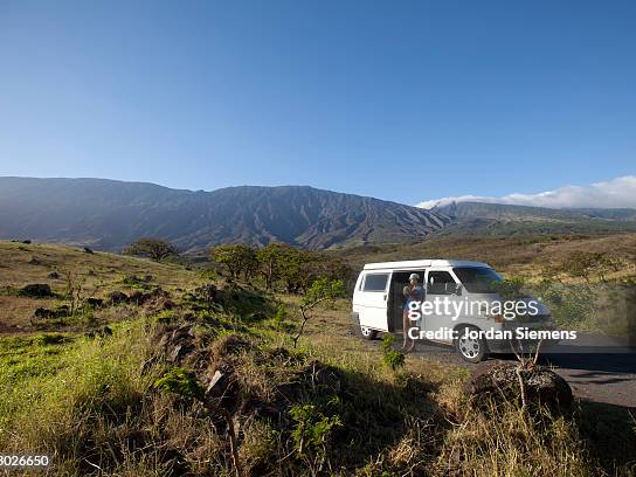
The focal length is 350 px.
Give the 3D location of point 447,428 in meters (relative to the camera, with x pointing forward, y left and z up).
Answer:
(4.14, -1.57, -2.30)

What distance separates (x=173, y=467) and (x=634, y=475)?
4688mm

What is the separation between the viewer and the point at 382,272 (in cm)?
1011

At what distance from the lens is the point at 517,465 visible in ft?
10.7

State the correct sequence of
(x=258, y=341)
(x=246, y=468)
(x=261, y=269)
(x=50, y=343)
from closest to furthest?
(x=246, y=468), (x=258, y=341), (x=50, y=343), (x=261, y=269)

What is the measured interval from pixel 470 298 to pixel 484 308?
35cm

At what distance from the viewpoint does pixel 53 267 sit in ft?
90.5

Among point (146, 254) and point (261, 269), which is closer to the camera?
point (261, 269)

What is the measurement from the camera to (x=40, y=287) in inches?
587

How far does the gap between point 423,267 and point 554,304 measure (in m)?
6.58

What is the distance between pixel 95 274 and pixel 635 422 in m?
28.7

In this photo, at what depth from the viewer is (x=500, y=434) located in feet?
12.5

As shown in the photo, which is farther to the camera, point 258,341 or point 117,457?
point 258,341

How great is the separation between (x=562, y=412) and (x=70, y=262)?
36986 millimetres

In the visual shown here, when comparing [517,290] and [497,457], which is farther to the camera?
[517,290]

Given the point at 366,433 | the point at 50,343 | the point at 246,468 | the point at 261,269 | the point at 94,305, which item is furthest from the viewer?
the point at 261,269

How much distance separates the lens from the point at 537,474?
3285 mm

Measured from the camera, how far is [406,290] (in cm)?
864

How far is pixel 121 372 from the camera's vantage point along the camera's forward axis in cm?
459

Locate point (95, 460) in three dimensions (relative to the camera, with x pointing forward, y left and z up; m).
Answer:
(3.52, 2.21, -2.21)

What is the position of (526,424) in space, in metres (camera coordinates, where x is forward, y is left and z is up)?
(3.87, -2.39, -2.14)

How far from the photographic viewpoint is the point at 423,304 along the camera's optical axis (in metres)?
8.33

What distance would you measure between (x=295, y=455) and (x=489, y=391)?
8.38ft
